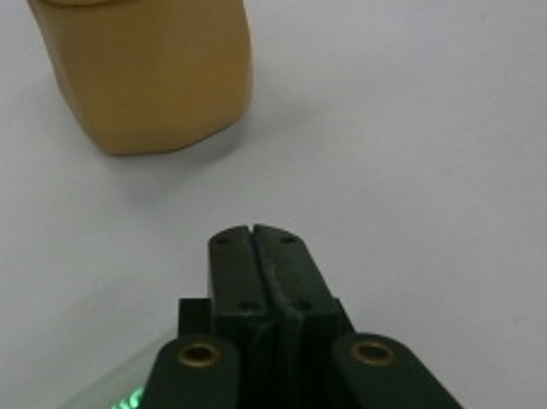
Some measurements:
camera depth of the surface at column 396, row 309:
15.7 cm
distance from camera to the surface at column 437, row 191:
18.2 cm
nearest pick (the surface at column 102, row 366, the surface at column 300, row 398):
the surface at column 300, row 398
shallower of the surface at column 128, row 229 and the surface at column 413, row 388:
the surface at column 413, row 388
the surface at column 396, row 309 to the surface at column 437, row 191 dist:
4.6 cm
the surface at column 430, row 27 distance from viewpoint:
22.7 cm
